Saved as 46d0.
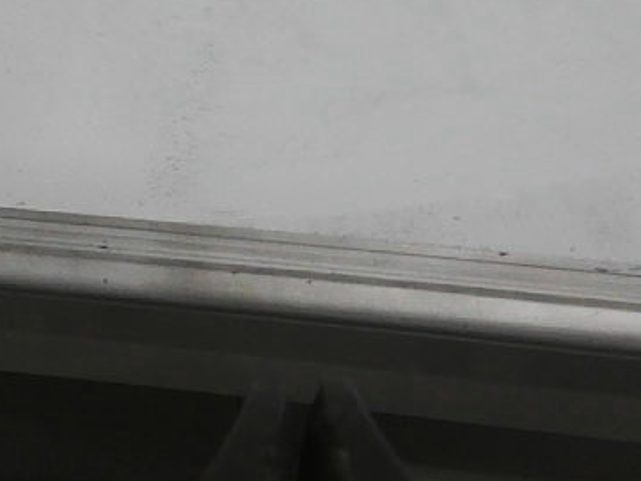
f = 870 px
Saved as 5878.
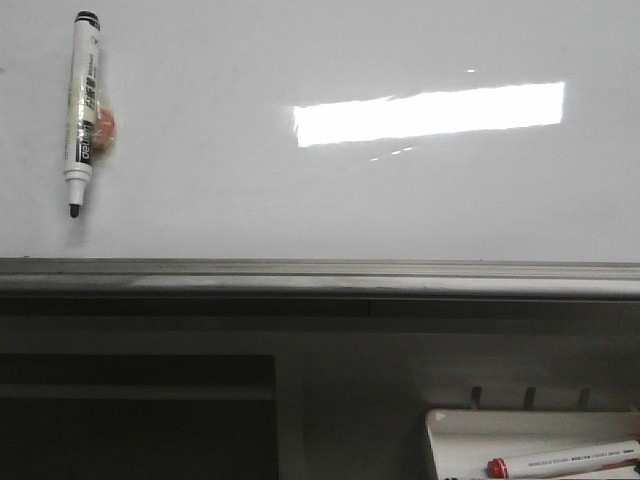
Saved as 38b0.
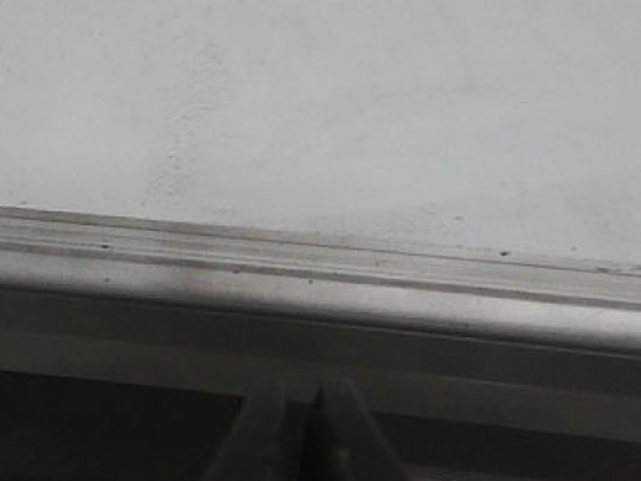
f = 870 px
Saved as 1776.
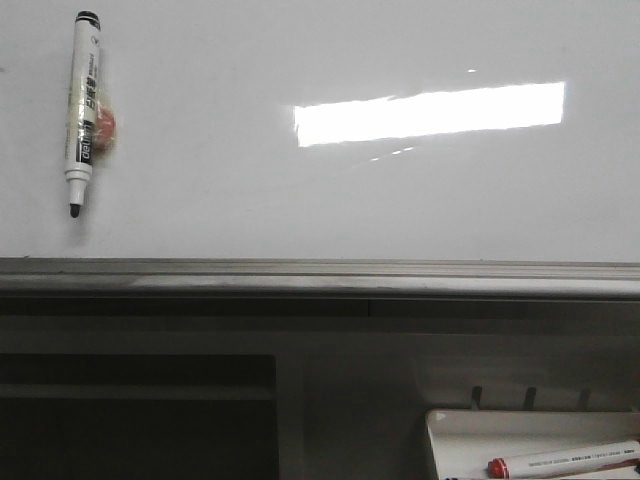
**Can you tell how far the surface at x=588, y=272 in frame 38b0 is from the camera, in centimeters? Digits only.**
20.1

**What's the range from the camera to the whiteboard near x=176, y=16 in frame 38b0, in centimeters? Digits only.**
21.4

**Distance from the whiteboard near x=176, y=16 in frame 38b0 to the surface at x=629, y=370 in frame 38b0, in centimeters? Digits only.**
13.4

